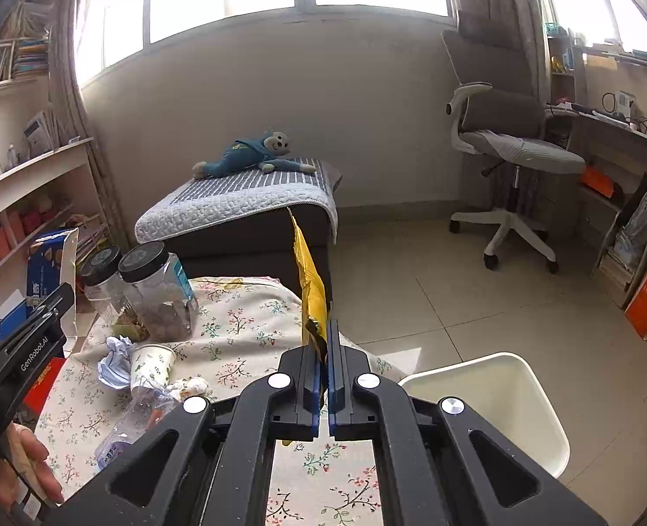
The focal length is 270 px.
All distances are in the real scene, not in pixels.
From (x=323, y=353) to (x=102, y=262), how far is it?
1.475 ft

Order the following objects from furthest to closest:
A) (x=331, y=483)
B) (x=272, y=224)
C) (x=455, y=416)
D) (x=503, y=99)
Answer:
(x=503, y=99) → (x=272, y=224) → (x=331, y=483) → (x=455, y=416)

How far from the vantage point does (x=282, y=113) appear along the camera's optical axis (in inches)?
41.03

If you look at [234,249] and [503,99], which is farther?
[503,99]

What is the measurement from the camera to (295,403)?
0.07 meters

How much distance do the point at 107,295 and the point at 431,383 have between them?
0.53 meters

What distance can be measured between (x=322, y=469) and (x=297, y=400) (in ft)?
0.79

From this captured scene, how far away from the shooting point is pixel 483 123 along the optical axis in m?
0.89

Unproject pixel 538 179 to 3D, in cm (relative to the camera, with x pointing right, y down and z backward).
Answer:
(112.4, -43.8, -102.7)

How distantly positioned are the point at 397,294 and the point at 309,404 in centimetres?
83.1

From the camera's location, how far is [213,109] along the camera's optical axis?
0.99 metres

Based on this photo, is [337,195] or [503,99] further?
[337,195]

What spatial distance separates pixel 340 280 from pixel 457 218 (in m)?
0.67

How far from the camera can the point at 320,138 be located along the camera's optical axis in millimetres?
1120

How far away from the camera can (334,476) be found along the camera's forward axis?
0.22m

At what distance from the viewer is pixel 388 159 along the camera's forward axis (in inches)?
46.92

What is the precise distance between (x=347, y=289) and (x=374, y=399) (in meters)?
0.85

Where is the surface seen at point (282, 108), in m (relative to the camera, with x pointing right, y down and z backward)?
(-0.182, -0.671, -1.032)

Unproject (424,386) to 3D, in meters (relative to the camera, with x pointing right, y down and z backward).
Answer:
(0.139, 0.170, -0.325)

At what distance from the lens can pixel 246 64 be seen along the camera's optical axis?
901 mm

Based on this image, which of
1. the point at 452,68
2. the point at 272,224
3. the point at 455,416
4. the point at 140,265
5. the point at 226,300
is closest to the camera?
the point at 455,416

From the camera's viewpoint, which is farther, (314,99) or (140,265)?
(314,99)

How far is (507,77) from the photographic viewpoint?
0.80 meters
